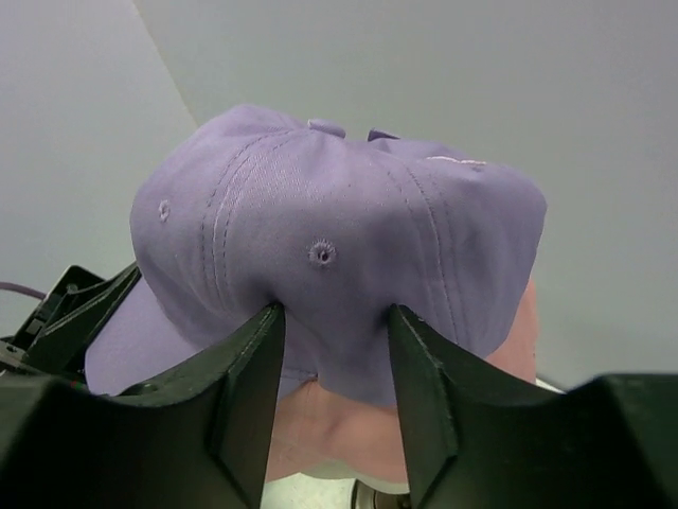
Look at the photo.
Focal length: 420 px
Input: Which of these two is further from the camera: the lavender cap at [317, 212], the spot at [108, 47]?
Output: The spot at [108, 47]
Input: As seen in the photo, which lies farther from the camera: the spot at [130, 205] or the spot at [492, 74]?
Output: The spot at [130, 205]
Input: Could you check which is nearer to the camera, the spot at [449, 489] or the spot at [333, 92]?
Output: The spot at [449, 489]
Input: please estimate depth for the spot at [65, 228]
I need it in centimetres.
Output: 72.8 cm
Input: Does the gap between the lens and the spot at [175, 109] exceed 35 cm?
Output: Yes
